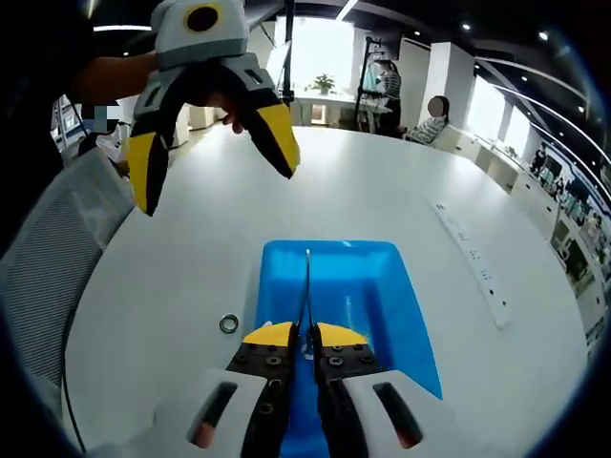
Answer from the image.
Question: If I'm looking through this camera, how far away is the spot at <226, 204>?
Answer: The spot at <226, 204> sits about 29.5 cm away.

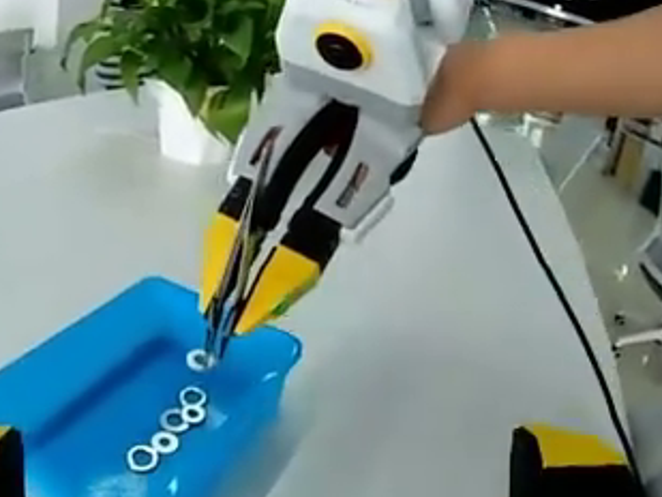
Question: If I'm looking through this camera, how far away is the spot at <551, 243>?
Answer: The spot at <551, 243> sits about 65.7 cm away.

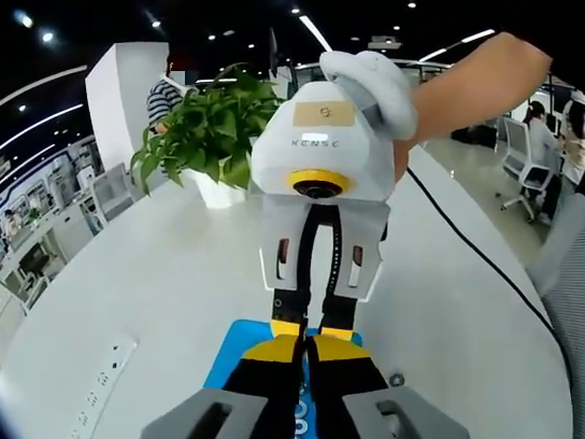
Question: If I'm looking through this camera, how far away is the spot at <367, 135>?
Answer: The spot at <367, 135> sits about 8.4 cm away.

